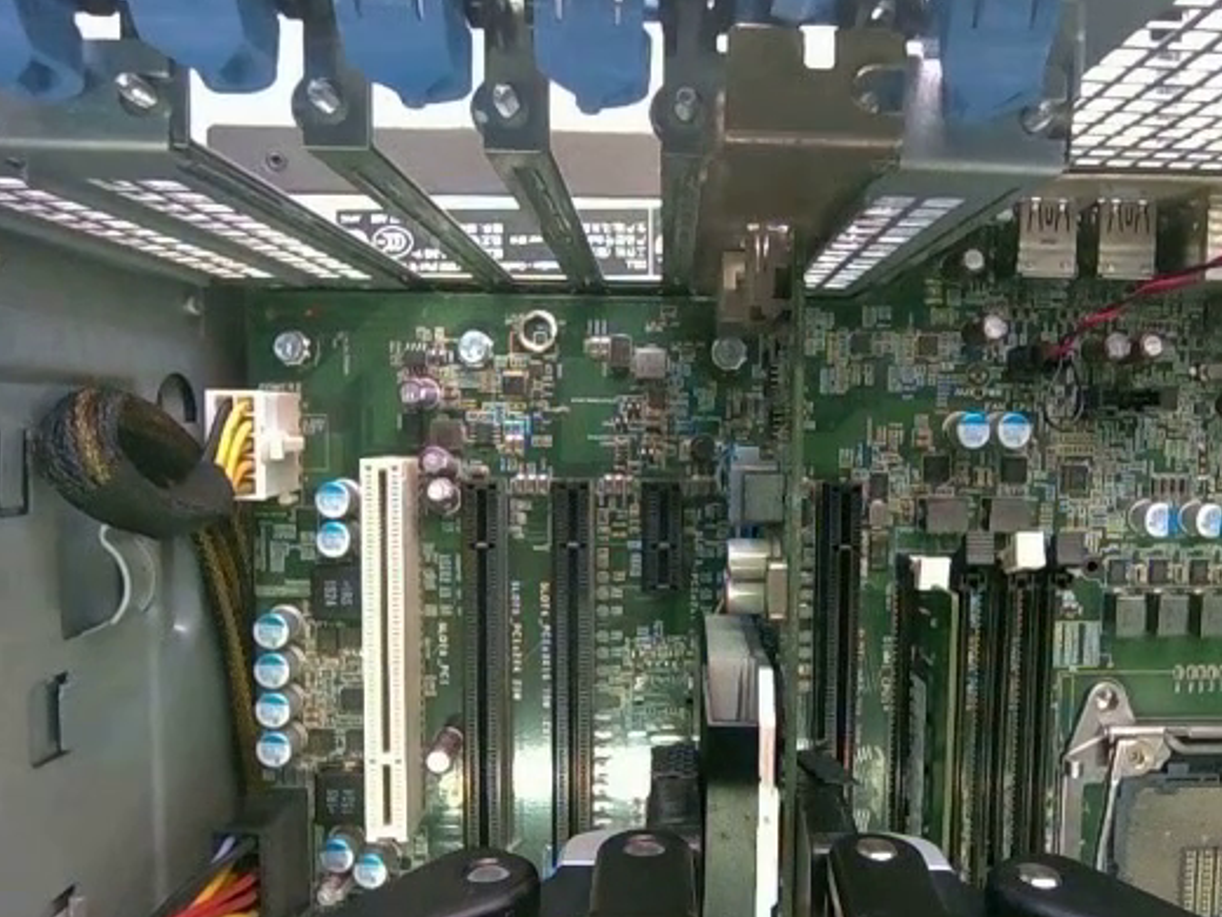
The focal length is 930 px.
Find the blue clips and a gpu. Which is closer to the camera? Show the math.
Blue clips: at (588, 8), depth ≈ 9.1 cm
Gpu: at (739, 725), depth ≈ 13.1 cm
Depths: 9.1 < 13.1
Closer to the camera: blue clips
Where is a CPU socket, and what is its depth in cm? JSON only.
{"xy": [1209, 819], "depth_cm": 22.5}
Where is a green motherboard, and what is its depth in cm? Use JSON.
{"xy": [588, 384], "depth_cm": 21.4}
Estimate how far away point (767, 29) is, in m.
0.101
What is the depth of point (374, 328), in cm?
21.1
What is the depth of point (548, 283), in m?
0.207
